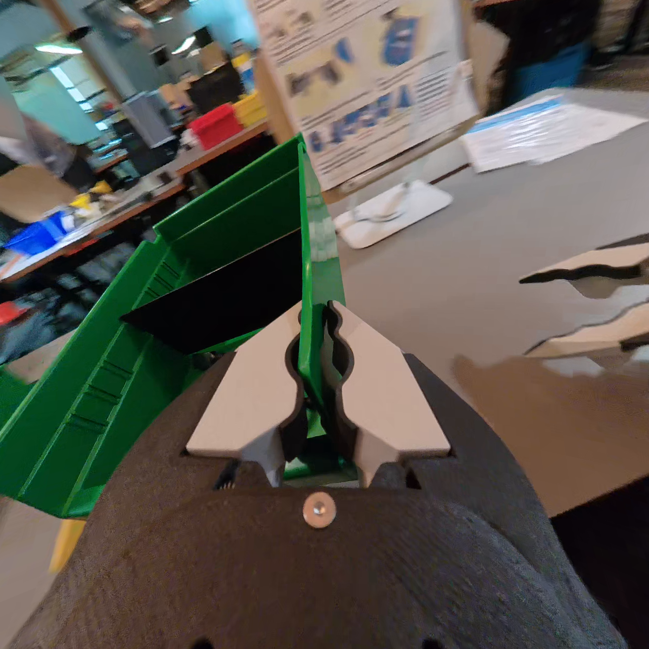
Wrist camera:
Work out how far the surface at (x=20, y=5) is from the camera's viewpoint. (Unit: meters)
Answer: 3.96 metres
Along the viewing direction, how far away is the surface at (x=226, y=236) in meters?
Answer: 0.33 metres
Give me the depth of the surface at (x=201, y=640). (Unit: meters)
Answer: 0.04 metres
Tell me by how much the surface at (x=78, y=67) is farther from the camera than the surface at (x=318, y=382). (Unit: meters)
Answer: 4.38 metres
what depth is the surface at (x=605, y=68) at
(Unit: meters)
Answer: 2.12 metres
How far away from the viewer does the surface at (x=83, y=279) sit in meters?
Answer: 2.00 metres
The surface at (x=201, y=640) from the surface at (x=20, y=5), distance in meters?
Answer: 7.52 metres
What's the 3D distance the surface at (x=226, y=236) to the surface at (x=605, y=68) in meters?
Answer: 3.48 metres
